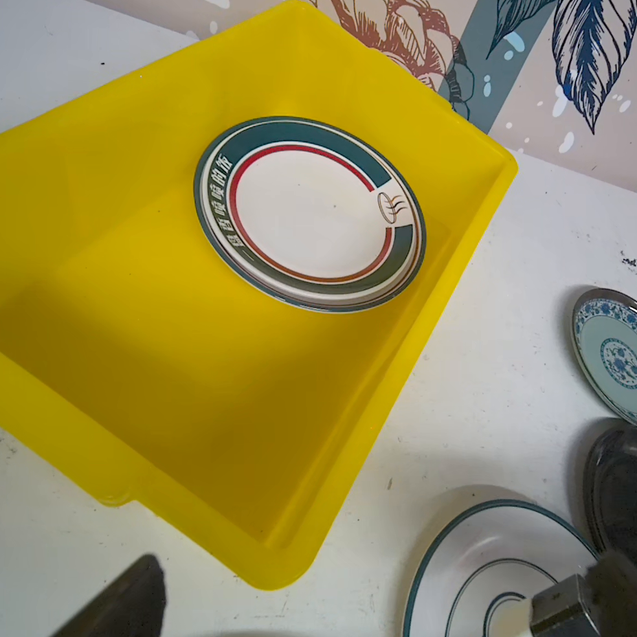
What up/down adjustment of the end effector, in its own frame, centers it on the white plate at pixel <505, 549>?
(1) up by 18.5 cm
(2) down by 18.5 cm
2
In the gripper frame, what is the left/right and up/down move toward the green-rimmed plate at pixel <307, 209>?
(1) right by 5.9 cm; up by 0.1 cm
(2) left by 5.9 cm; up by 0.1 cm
2
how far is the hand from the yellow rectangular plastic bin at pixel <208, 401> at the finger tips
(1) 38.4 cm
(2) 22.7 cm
2
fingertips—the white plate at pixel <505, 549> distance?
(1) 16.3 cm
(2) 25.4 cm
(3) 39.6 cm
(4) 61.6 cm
2
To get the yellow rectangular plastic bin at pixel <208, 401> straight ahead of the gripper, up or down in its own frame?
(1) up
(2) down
2
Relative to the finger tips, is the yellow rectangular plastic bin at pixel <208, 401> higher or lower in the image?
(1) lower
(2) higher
2
